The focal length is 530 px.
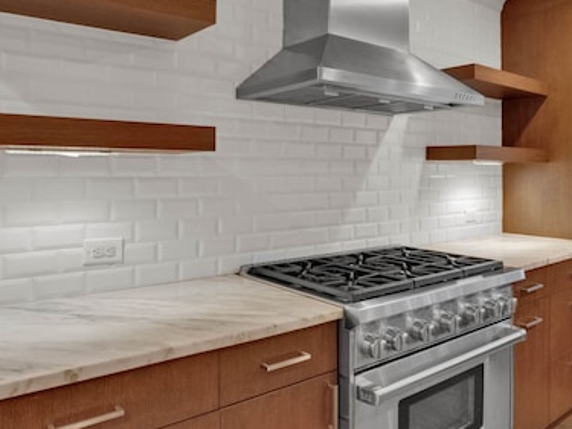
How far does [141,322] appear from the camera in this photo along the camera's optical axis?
63.5 inches

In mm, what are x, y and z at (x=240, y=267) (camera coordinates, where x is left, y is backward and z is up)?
(188, -2320, -224)

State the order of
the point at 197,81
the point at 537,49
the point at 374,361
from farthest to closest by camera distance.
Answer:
1. the point at 537,49
2. the point at 197,81
3. the point at 374,361

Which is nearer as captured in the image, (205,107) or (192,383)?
(192,383)

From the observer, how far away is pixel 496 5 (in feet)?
11.0

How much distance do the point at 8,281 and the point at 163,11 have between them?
3.28ft

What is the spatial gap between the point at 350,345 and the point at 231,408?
422 mm

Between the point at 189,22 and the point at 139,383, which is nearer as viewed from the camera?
the point at 139,383

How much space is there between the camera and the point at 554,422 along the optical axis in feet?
8.96

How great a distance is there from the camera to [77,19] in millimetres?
1820

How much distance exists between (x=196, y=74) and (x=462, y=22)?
1.92 meters

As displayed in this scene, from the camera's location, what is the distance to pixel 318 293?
1.90m

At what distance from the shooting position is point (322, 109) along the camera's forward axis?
2.54 m

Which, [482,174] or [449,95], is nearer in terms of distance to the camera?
[449,95]

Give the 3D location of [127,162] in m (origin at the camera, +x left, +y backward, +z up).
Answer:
(0.58, -2.02, 0.20)

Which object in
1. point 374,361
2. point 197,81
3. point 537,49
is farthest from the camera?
point 537,49

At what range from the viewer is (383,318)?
1.79 metres

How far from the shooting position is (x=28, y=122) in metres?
1.48

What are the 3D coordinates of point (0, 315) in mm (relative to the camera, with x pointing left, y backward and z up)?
(845, -1728, -296)

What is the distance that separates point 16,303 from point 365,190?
63.5 inches

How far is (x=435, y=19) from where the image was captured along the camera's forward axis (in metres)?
3.02

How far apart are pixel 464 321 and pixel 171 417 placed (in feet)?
3.85

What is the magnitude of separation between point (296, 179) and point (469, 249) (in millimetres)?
1111
